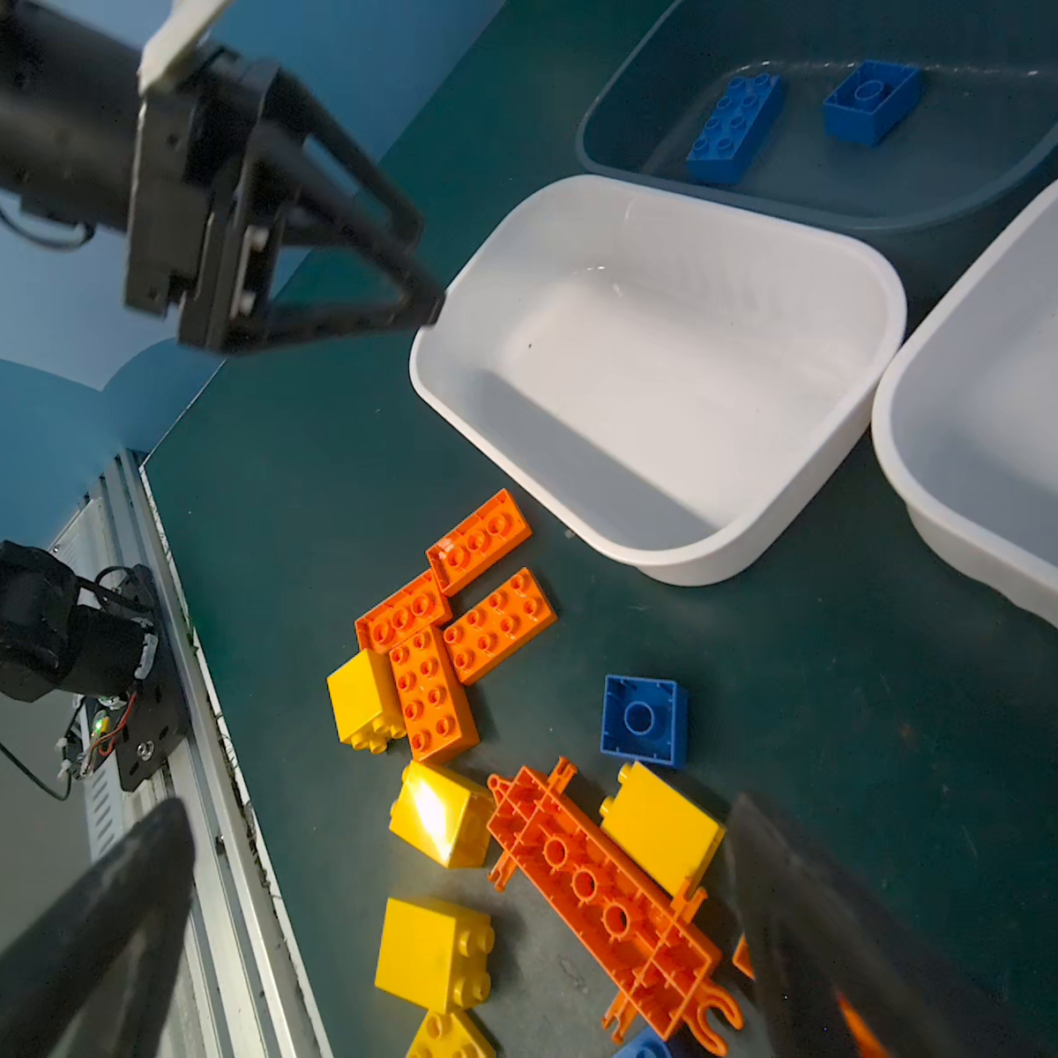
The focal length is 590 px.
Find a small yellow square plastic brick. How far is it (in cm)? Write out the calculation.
Position in the image: (439, 938)
Endpoints: (380, 947), (484, 964)
Size in pixels = √((484 − 380)² + (964 − 947)²) = 105 px
Actual size ≈ 4.7 cm
Depth = focal length × actual size / size in pixels = 590 × 4.7 / 105 = 26.4 cm
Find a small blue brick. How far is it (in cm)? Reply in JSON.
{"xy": [645, 707], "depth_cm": 26.0}
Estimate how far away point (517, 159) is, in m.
0.526
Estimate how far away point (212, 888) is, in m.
0.379
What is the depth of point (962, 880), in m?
0.201
